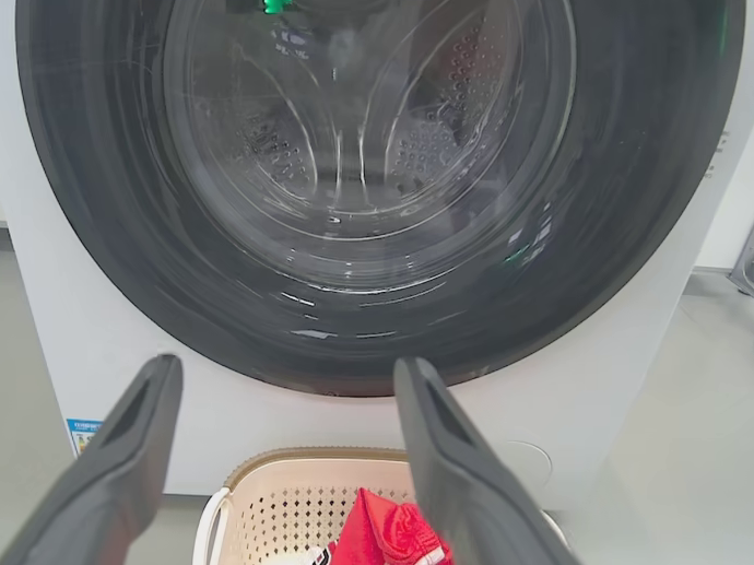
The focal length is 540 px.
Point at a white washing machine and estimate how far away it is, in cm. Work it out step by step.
Position in the image: (353, 109)
Edge pixels: (4, 204), (715, 204)
Span in the image = 715 - 4 = 711 px
True span: about 57.2 cm
Depth = focal length * true span / span in the image = 540 * 57.2 / 711 = 43.4 cm
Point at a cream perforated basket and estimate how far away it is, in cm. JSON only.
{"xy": [280, 505], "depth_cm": 54.6}
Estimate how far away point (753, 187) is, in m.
0.992
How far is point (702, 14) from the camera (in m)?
0.306
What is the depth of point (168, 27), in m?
0.379
